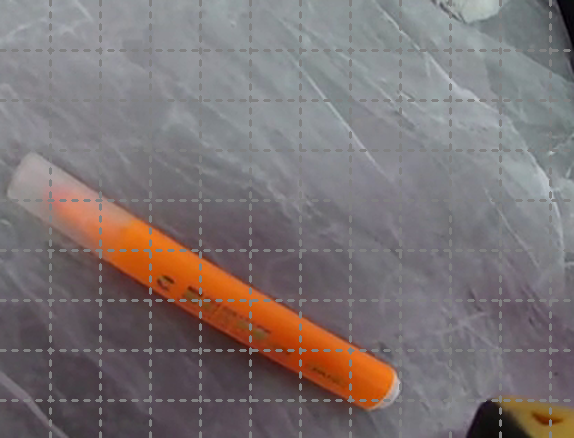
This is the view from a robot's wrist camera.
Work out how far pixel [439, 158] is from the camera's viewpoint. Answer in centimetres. Around 24.3 cm.
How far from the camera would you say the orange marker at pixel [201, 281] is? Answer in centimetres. Around 16.0 cm.
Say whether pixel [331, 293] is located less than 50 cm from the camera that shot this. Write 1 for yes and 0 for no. 1
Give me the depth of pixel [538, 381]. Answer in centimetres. 22.5 cm or so.
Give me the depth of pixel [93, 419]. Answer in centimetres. 14.5 cm from the camera.
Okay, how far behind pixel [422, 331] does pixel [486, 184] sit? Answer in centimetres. Depth difference is 4.6 cm.
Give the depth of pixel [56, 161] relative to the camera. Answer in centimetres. Close to 16.7 cm.
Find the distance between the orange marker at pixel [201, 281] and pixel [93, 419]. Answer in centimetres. It comes to 4.9 cm.
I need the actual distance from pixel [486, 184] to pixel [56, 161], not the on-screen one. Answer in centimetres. That's roughly 18.1 cm.
